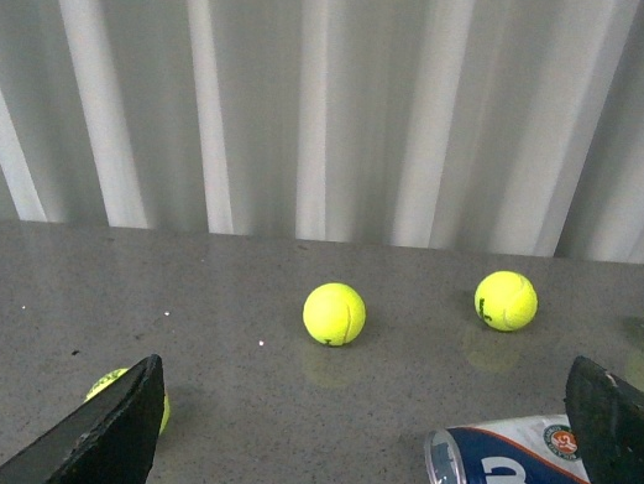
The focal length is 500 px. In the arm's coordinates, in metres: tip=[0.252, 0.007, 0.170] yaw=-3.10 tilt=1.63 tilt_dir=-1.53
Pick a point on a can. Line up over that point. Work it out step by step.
Can: pixel (516, 482)
Where the gripper would land: below the picture
Error right in the picture ≈ 0.136 m
Error up in the picture ≈ 0.156 m
Picture right, in the arm's axes = (cos(yaw), sin(yaw)) = (cos(-3.10), sin(-3.10)) = (-0.999, -0.042)
Picture up, in the arm's axes = (-sin(yaw), cos(yaw)) = (0.042, -0.999)
Move = error right × picture right + error up × picture up = 0.136 × (-0.999, -0.042) + 0.156 × (0.042, -0.999) = (-0.129, -0.162) m
Target = tip + move = (0.252, 0.007) + (-0.129, -0.162) = (0.123, -0.155) m
Length of the move = √((-0.129)² + (-0.162)²) = 0.207 m
Lined up before moving (within 0.02 m)? 0.207 ≥ 0.02, so no
